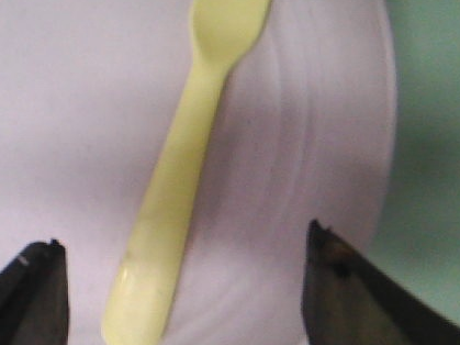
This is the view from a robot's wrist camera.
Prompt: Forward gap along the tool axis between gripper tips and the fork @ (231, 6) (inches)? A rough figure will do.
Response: The fork @ (231, 6) lies ahead of the gripper tips, along the gripper axis, by 4 inches.

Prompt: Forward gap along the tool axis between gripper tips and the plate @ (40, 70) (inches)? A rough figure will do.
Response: The plate @ (40, 70) lies ahead of the gripper tips, along the gripper axis, by 4 inches.

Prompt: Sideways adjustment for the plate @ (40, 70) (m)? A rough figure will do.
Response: The lateral move that lines the hand up with the plate @ (40, 70) is 0.05 meters left.

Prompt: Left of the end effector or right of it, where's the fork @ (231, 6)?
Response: To bring the tool in line with the fork @ (231, 6), nudge it right.

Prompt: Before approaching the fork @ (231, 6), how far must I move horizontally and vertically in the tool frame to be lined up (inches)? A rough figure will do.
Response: The in-plane displacement from the gripper axis to the fork @ (231, 6) amounts to 1 inch right and 2 inches up.

